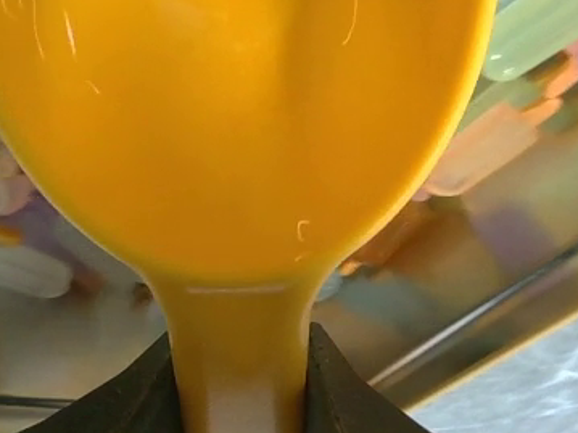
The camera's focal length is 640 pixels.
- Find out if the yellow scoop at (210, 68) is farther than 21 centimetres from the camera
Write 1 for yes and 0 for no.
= 0
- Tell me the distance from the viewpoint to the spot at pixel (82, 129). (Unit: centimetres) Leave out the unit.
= 9.4
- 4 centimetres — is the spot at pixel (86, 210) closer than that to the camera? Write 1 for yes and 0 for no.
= 0
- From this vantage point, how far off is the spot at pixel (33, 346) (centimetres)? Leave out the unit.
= 16.1
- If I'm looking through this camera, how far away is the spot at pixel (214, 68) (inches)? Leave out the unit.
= 3.8
